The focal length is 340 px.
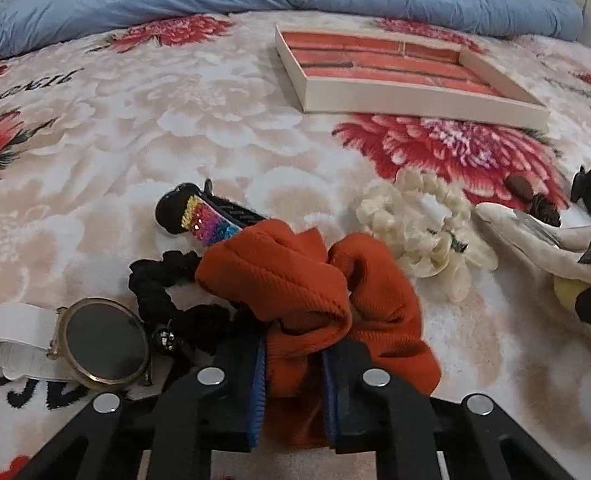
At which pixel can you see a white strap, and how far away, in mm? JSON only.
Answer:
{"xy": [25, 330], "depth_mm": 106}

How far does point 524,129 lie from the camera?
34.3 centimetres

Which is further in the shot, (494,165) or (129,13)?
(129,13)

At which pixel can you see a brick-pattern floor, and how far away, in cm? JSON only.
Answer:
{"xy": [402, 69], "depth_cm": 41.9}

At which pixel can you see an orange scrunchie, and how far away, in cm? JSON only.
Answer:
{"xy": [321, 286], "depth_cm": 9.2}

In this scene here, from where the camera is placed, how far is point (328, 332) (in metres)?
0.090

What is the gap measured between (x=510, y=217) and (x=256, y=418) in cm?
19.4

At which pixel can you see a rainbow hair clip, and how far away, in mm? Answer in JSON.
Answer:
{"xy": [205, 215], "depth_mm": 164}

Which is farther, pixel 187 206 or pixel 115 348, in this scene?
pixel 187 206

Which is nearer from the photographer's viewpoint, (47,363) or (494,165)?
(47,363)

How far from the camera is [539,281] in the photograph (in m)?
0.178

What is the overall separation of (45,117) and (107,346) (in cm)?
31.8

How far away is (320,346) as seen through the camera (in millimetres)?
90

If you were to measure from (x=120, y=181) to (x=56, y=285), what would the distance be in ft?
0.293

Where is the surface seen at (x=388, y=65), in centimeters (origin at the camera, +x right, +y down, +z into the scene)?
(13.2, -24.5, 42.2)

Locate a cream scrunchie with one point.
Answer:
[425, 231]

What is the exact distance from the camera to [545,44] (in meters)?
0.694

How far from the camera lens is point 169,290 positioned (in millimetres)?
165

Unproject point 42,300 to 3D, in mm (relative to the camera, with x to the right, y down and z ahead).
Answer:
(-140, 35, 149)

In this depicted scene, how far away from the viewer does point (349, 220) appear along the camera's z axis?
0.207 m

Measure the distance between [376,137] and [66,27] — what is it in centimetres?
79.1

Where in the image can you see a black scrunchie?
(178, 303)

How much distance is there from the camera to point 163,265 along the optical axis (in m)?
0.162
